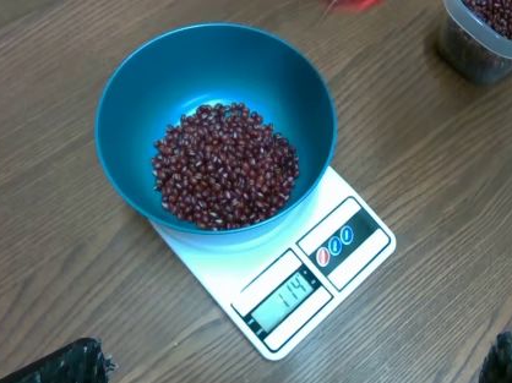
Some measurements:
measured fingertip distance to the blue bowl at [213, 63]: 29.3cm
sideways offset of the white scale at [278, 271] from fingertips: Left 1.8cm
fingertip plane to the white scale at [278, 271]: 20.7cm
